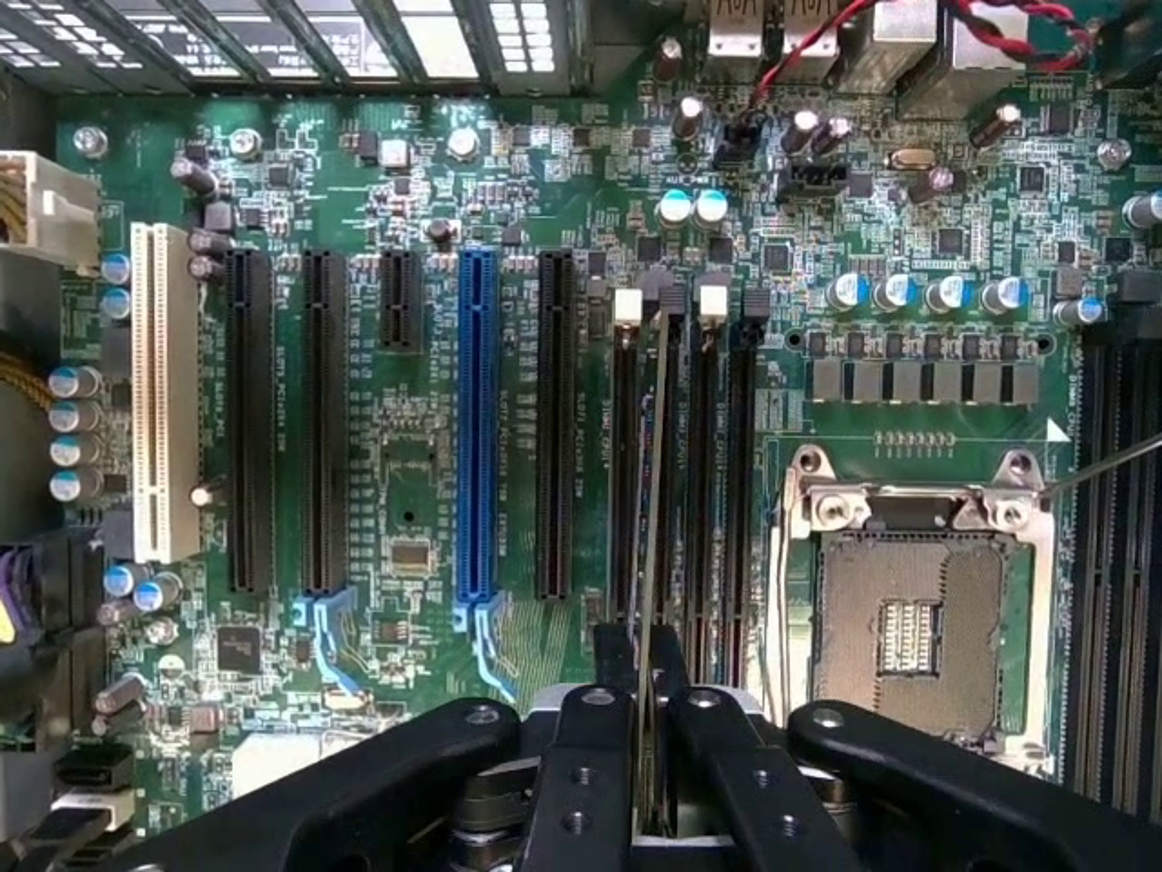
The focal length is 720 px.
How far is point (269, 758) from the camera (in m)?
0.19
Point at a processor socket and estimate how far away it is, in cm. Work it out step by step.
Position in the image: (917, 620)
Edges: (769, 598), (1052, 611)
Span in pixels = sqrt((1052 - 769)^2 + (611 - 598)^2) = 283 px
Real span ≈ 7.7 cm
Distance from the camera = focal length * real span / span in pixels = 720 * 7.7 / 283 = 19.6 cm
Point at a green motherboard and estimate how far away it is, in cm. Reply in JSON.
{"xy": [420, 473], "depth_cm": 19.4}
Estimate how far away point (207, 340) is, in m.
0.19
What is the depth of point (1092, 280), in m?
0.19
